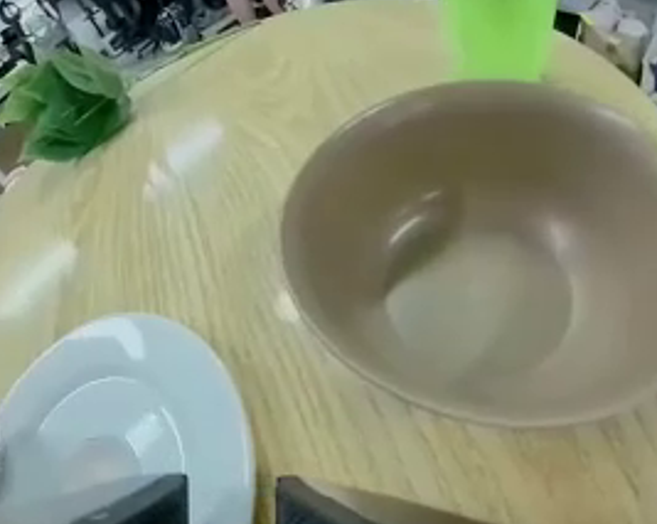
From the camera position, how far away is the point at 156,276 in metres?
0.176

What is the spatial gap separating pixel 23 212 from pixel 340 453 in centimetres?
36.0

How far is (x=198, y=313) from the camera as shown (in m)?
0.155

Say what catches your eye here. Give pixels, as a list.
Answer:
- plate (99, 434)

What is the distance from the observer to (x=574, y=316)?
13.3 centimetres

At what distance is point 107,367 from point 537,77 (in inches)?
10.19

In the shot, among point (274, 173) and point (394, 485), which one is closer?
point (394, 485)

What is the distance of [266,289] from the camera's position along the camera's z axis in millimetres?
155

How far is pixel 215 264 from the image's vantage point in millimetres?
171

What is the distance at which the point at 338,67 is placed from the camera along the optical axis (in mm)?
261

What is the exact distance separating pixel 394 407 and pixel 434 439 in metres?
0.016

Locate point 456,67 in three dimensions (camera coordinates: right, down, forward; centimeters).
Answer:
(7.8, -11.3, 21.0)

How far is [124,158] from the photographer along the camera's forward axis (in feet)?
0.886

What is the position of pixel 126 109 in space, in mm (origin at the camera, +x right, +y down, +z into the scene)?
(-194, -158, 320)

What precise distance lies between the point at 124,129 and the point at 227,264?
241 millimetres

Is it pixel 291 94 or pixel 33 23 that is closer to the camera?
pixel 291 94

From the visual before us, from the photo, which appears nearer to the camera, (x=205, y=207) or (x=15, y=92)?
(x=205, y=207)

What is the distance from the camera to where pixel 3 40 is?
2765 mm
